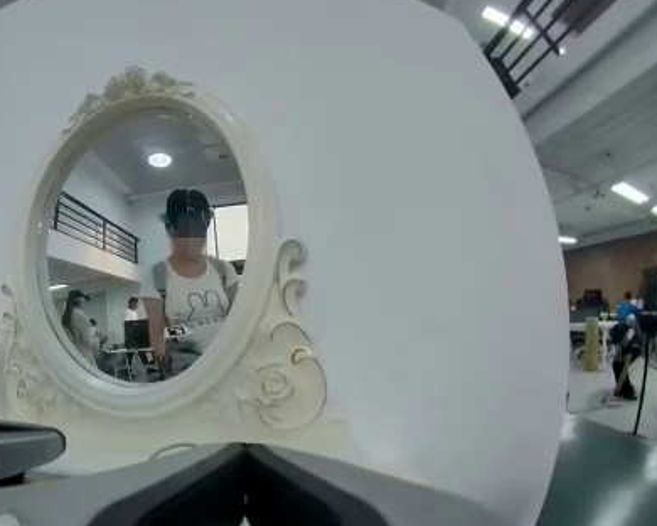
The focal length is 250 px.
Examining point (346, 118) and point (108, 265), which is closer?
point (108, 265)

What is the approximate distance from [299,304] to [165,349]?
0.248 meters

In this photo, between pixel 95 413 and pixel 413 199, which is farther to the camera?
pixel 413 199

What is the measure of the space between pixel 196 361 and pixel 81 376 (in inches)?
9.29

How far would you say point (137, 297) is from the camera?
1.211 feet

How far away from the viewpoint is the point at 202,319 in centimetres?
38.7

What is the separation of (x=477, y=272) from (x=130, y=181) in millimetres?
731

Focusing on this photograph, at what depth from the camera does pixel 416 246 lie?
0.493 meters

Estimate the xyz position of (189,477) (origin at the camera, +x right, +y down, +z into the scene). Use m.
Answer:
(-0.042, 0.071, 0.056)

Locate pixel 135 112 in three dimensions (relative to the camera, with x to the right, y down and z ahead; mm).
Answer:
(-380, -353, 420)

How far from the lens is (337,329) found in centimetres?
41.3

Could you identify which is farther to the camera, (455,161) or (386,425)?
(455,161)

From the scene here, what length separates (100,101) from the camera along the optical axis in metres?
0.373

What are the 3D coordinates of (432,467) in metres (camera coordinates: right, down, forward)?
(0.236, 0.386, 0.416)

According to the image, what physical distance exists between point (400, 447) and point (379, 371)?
0.158 meters

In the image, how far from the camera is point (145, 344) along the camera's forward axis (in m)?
0.350

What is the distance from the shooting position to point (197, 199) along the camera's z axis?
0.431 metres

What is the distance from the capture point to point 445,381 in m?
0.460

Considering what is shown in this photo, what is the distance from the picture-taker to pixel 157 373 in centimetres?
34.0

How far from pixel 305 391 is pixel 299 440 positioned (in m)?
0.087

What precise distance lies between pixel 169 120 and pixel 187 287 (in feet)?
1.208
